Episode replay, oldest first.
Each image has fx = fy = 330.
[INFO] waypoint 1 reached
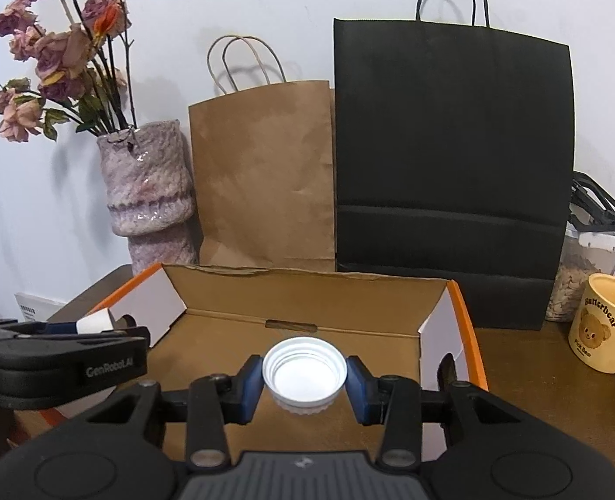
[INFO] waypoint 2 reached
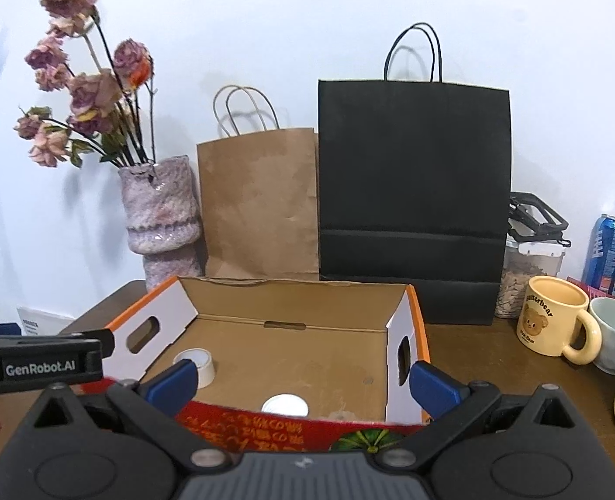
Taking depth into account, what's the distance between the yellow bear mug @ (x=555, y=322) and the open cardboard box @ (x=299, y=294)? 33.6 centimetres.
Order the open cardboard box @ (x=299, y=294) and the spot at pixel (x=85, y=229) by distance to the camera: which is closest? The open cardboard box @ (x=299, y=294).
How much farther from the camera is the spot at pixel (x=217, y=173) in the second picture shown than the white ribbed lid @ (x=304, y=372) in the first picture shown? 37.8 centimetres.
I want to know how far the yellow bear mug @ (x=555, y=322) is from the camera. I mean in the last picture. 30.6 centimetres.
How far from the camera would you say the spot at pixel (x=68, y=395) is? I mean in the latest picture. 6.4 centimetres.
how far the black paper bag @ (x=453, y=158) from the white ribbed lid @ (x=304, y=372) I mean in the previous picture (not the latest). 25.4 centimetres.
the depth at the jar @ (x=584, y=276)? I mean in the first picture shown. 28.1 centimetres.
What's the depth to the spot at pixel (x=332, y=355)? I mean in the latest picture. 36.9 centimetres.
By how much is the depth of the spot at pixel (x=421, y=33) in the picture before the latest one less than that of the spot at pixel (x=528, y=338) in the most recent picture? 8.9 centimetres.
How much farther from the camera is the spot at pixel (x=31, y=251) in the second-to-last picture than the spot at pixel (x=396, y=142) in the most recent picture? 32.5 centimetres.
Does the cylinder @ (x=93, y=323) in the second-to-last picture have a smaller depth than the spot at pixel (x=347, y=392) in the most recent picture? Yep.
